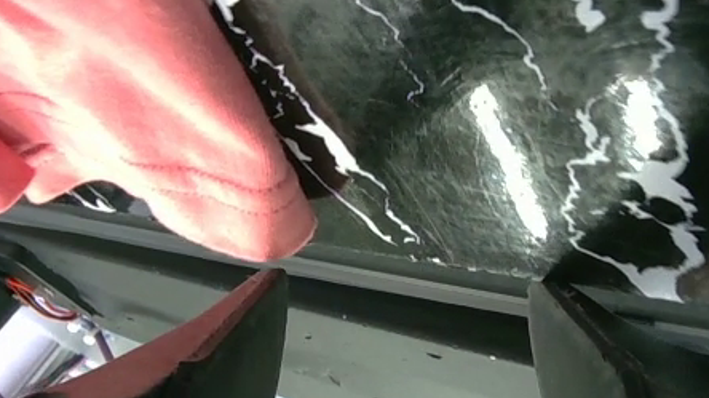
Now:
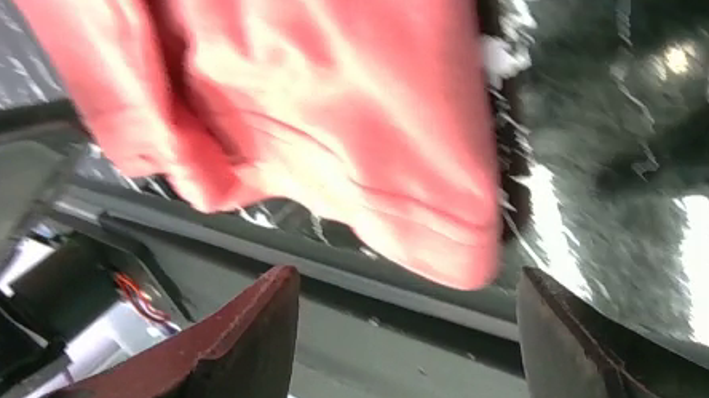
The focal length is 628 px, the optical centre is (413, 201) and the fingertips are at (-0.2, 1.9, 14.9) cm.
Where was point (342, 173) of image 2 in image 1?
[115, 152]
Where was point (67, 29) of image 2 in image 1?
out of view
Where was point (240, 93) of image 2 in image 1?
out of view
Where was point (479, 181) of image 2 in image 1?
[247, 138]
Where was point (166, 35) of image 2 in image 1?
out of view
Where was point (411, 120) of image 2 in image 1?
[154, 80]
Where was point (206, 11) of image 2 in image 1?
out of view
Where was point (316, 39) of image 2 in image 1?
out of view
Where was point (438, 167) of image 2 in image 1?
[201, 129]
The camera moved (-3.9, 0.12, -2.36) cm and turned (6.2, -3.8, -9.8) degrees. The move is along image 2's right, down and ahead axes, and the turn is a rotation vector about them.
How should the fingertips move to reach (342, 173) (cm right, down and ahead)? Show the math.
Same point in image 1: (115, 152)
Lens distortion: small
Without the rotation = (115, 152) rotated by (-6.2, 3.8, 9.8) degrees = (173, 175)
Shift in x = 173 - 342 = -169 px
Pixels from centre = 173 - 413 = -240 px
Depth = (focal length * move right - pixels from centre * move ahead) / shift = (628 * (-3.9) - (-240) * (-2.36)) / (-169) = (-2449.2 - 566.4) / (-169) = -3015.6 / (-169) = 17.8 cm
Right of the camera = (x - centre x) * depth / focal length = (342 - 413) * 17.8 / 628 = -2.0 cm
Down from the camera = (y - centre y) * depth / focal length = (173 - 201) * 17.8 / 628 = -0.8 cm
Offset = (right, down, depth) - fingertips = (-2.0, -0.8, 17.8) - (-0.2, 1.9, 14.9) = (-1.8, -2.7, 2.9) cm
Between the fingers? no
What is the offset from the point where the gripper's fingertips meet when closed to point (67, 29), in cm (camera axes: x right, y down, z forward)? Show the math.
Same point in image 1: out of view, so can't triangulate
Estimated depth: about 23.4 cm
Right of the camera: about -13.1 cm
Down from the camera: about -6.5 cm
Offset = (right, down, depth) - fingertips = (-13.1, -6.5, 23.4) - (-0.2, 1.9, 14.9) = (-12.9, -8.4, 8.5) cm
Between the fingers? no
